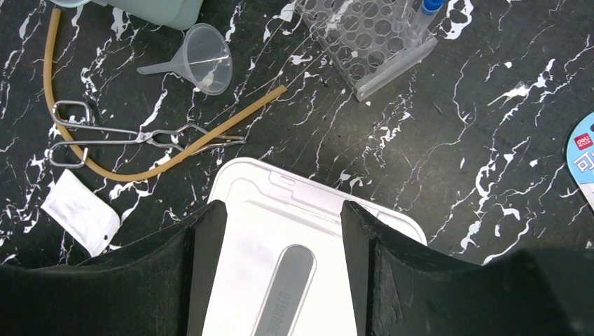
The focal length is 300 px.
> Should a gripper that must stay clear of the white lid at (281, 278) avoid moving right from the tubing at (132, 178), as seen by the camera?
yes
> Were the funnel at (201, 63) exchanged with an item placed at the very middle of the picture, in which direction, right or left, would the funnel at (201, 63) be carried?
right
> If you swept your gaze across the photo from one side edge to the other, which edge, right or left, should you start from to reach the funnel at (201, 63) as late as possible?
right
